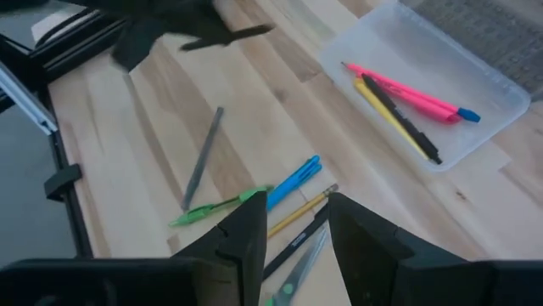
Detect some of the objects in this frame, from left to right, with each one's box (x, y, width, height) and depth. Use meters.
green pen: [169, 185, 104, 42]; 0.348 m
gray pencil: [182, 107, 42, 105]; 0.371 m
black pen: [263, 203, 65, 78]; 0.322 m
blue pen: [266, 156, 56, 56]; 0.340 m
scissors: [266, 228, 61, 78]; 0.311 m
yellow pencil: [267, 184, 72, 55]; 0.331 m
clear plastic container: [319, 2, 211, 170]; 0.390 m
pink pen: [342, 63, 138, 61]; 0.332 m
yellow pencil: [354, 78, 74, 82]; 0.366 m
black pen: [361, 74, 81, 90]; 0.323 m

